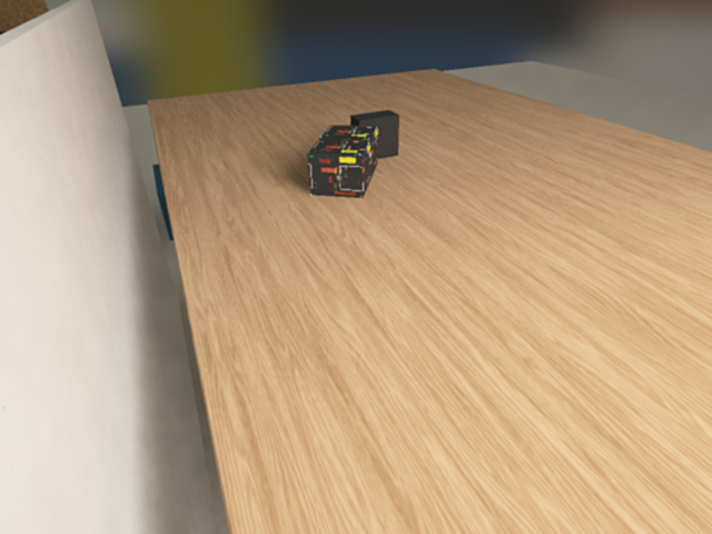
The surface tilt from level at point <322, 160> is 90 degrees.
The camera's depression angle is 33 degrees.
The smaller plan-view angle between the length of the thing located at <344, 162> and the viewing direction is 12 degrees.
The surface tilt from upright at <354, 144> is 90 degrees.
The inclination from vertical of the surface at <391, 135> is 0 degrees.
